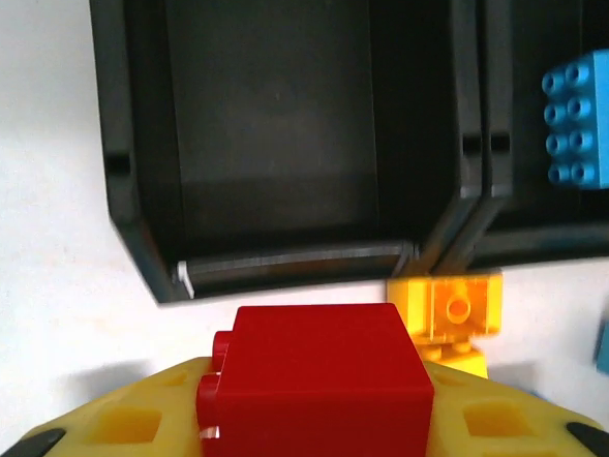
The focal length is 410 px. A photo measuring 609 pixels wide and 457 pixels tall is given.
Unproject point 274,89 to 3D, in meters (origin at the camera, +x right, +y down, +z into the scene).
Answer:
(-0.015, -0.068, 0.198)

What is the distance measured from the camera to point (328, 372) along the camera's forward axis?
0.210 feet

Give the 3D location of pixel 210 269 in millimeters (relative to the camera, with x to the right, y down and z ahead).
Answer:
(-37, 16, 160)

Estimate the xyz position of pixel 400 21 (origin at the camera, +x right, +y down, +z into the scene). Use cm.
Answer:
(4.0, -8.7, 16.9)

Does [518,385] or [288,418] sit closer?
[288,418]

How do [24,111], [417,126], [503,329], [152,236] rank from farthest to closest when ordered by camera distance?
1. [503,329]
2. [24,111]
3. [417,126]
4. [152,236]

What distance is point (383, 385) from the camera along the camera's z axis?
2.42 inches

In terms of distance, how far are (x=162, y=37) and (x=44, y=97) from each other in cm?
6.2

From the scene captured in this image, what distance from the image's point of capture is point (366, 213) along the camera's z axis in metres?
0.210

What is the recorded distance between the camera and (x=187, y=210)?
0.196 m

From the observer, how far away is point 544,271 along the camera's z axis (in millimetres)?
233

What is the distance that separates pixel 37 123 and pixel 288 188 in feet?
0.389

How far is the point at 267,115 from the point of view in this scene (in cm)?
19.9

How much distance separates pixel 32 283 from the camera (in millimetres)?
190

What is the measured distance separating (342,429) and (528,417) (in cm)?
3.0

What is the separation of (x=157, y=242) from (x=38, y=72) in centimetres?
11.1

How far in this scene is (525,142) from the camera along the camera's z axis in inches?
8.69

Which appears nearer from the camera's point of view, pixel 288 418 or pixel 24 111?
pixel 288 418

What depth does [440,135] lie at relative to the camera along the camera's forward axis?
0.146 meters

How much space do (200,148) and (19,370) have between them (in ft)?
0.449

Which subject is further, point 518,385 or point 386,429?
point 518,385

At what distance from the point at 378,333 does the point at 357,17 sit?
0.178 m

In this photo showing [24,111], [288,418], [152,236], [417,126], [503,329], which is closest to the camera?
[288,418]
